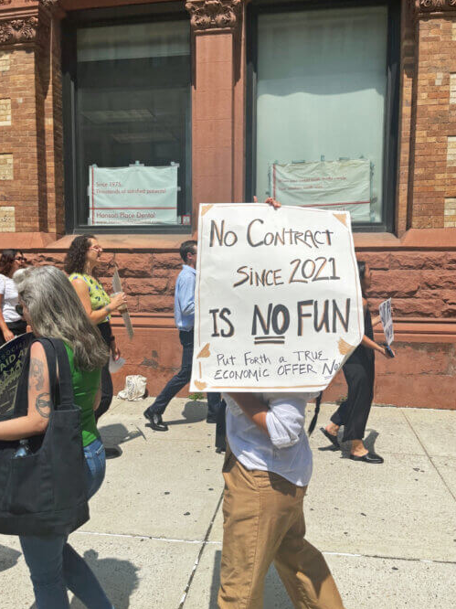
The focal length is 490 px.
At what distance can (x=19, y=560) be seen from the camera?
119 inches

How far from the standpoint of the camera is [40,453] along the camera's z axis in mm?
1878

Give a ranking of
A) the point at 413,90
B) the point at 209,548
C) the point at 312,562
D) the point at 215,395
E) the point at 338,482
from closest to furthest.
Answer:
the point at 312,562, the point at 209,548, the point at 338,482, the point at 215,395, the point at 413,90

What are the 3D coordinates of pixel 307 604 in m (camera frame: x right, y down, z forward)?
(0.34, 1.28, 2.10)

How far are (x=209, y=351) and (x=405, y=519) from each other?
2383mm

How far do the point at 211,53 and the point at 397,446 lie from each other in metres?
5.35

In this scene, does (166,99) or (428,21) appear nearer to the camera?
(428,21)

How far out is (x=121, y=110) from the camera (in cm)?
736

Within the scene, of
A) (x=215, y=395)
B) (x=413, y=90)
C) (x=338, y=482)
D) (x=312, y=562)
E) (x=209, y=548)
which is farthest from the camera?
(x=413, y=90)

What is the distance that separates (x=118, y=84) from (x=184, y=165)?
162 centimetres

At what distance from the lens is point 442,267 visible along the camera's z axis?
6143 millimetres

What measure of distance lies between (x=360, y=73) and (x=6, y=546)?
22.3ft

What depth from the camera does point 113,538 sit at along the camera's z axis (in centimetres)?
327

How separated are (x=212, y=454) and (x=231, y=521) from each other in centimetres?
284

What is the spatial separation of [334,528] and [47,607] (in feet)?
6.50

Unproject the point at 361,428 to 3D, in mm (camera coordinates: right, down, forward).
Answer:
(1212, 1125, 4461)

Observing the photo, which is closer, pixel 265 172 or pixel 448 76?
pixel 448 76

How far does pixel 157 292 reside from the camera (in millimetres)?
6740

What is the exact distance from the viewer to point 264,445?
1.92m

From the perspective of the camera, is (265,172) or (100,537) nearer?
(100,537)

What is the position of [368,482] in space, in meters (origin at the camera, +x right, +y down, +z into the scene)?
(1.17, 1.48, 4.07)

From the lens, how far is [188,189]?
7193mm

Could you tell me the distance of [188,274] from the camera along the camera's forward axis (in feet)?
17.1
